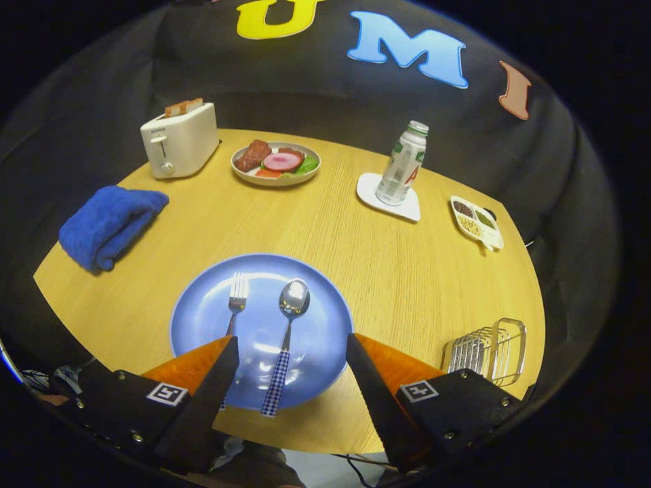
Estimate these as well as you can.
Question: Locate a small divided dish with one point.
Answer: (477,220)

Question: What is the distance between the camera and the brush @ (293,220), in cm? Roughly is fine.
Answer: no brush in this image

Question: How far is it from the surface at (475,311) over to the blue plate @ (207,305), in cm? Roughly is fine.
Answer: 39 cm

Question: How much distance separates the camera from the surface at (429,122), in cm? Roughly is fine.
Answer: 50 cm

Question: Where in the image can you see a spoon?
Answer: (291,312)

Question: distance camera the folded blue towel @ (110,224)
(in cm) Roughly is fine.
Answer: 20 cm

